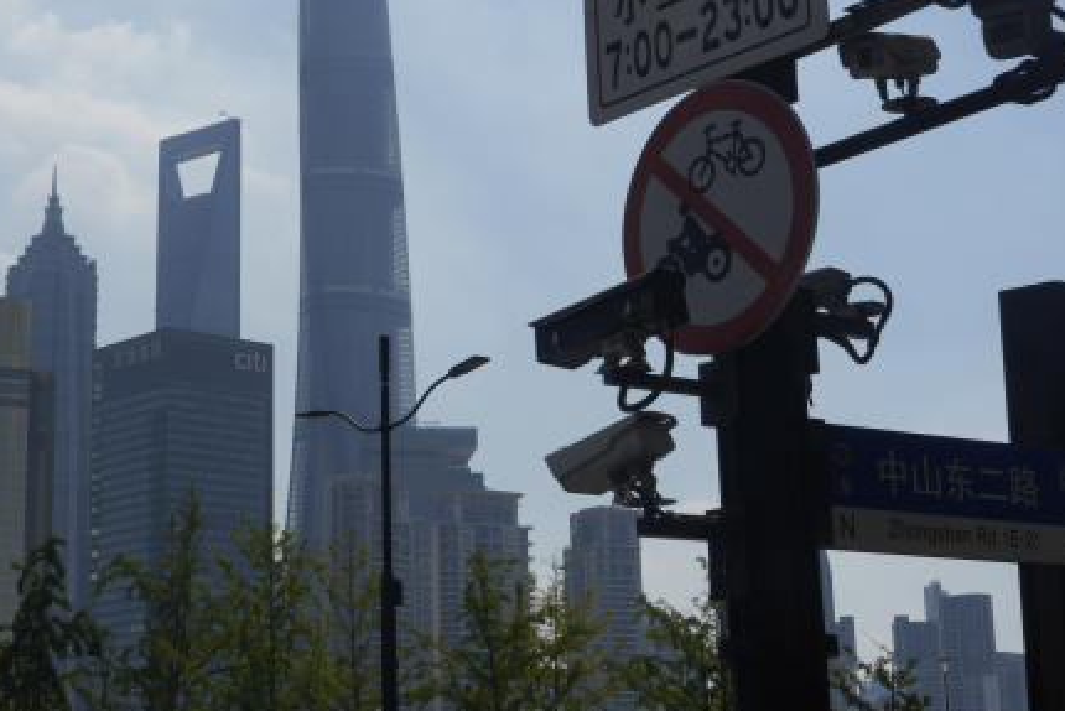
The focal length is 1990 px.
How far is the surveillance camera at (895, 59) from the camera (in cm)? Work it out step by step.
Endpoints: (838, 56), (941, 56)
Actual size ≈ 28.7 cm
Size in the image = 941 - 838 = 103 px
Distance from the camera = focal length * actual size / size in the image = 1990 * 28.7 / 103 = 554.5 cm
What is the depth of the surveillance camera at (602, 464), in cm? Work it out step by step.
Endpoints: (547, 455), (669, 455)
Actual size ≈ 33.0 cm
Size in the image = 669 - 547 = 122 px
Distance from the camera = focal length * actual size / size in the image = 1990 * 33.0 / 122 = 538.3 cm
